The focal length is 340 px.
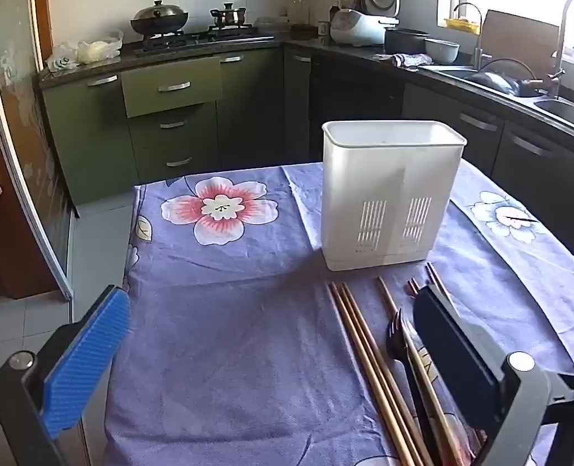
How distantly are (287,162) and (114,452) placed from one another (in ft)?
6.54

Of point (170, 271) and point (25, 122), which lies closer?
point (170, 271)

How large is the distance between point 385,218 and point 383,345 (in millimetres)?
131

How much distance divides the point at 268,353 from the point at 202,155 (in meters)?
1.68

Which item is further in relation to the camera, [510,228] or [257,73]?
[257,73]

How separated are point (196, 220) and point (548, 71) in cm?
136.2

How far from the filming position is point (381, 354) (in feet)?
1.00

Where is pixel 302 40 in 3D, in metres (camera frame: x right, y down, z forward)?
(0.095, -1.015, 1.614)

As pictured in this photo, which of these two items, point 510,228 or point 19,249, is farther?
point 19,249

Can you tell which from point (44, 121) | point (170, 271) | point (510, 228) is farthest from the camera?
point (44, 121)

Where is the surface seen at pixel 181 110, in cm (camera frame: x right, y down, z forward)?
(-54.1, -61.7, 160.8)

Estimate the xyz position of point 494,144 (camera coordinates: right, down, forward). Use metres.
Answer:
(0.593, -0.232, 0.820)

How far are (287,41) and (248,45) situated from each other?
0.21m

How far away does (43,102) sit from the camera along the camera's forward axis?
131.4 centimetres

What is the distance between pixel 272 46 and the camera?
162.9 centimetres

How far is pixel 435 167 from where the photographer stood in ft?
1.04

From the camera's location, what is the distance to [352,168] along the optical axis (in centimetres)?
30.7

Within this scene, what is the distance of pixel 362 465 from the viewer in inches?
8.63

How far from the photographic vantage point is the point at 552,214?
27.79 inches

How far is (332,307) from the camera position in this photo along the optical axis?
35.2 cm

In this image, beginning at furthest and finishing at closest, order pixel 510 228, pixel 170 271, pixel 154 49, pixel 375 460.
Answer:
1. pixel 154 49
2. pixel 510 228
3. pixel 170 271
4. pixel 375 460

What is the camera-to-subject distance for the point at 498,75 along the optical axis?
972 mm

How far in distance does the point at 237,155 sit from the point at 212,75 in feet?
1.81
